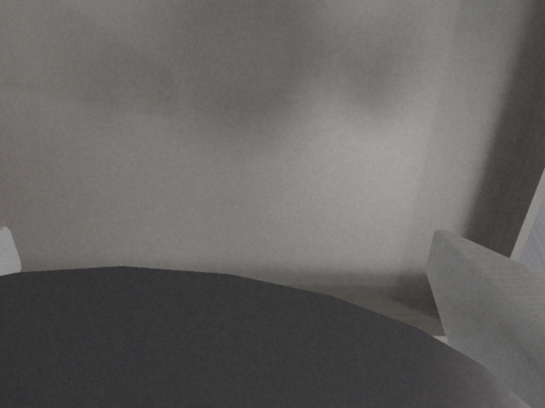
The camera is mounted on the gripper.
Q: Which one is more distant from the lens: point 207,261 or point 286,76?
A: point 207,261
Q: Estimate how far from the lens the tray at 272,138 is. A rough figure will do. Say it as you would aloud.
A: five inches
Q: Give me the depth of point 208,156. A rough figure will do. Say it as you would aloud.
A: five inches
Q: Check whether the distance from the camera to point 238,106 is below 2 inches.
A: no
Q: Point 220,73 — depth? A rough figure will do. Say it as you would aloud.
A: five inches
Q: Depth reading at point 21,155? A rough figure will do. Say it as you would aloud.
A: five inches
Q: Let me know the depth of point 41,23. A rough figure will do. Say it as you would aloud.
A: four inches
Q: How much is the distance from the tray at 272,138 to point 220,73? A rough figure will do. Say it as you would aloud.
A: one inch
